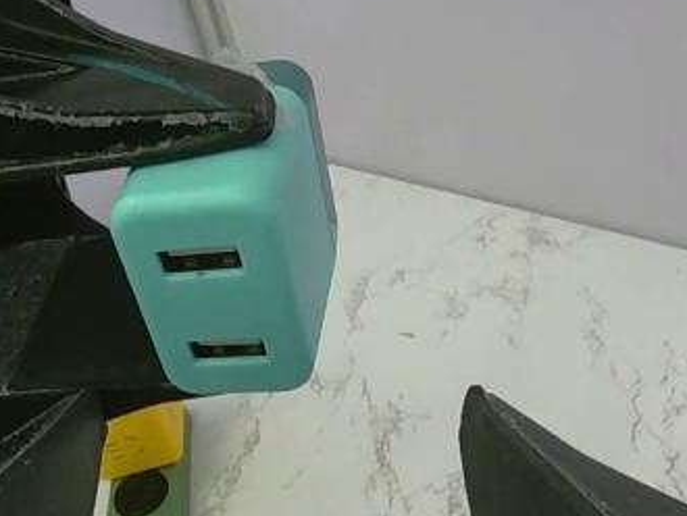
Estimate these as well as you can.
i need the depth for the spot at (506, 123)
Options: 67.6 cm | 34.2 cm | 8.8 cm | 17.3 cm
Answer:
67.6 cm
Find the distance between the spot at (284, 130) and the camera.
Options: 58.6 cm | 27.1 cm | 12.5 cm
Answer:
12.5 cm
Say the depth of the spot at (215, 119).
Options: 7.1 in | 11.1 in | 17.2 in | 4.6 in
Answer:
4.6 in
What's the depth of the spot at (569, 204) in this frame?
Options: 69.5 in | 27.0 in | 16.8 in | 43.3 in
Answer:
27.0 in
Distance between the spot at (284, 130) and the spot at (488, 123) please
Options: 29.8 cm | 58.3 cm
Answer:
58.3 cm
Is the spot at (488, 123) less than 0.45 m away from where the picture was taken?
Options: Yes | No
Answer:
No
